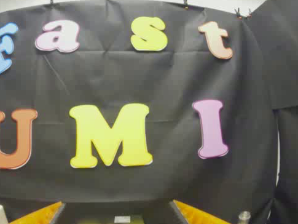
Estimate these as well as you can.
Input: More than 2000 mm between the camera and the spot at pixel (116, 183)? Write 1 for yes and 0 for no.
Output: 0
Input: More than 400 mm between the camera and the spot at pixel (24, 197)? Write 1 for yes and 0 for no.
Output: 1
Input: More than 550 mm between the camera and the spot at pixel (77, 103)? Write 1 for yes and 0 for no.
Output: 1
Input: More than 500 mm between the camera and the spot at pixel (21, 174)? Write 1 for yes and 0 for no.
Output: 1
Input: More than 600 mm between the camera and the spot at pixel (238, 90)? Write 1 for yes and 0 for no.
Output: 1
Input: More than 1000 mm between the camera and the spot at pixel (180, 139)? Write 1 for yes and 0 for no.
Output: 0
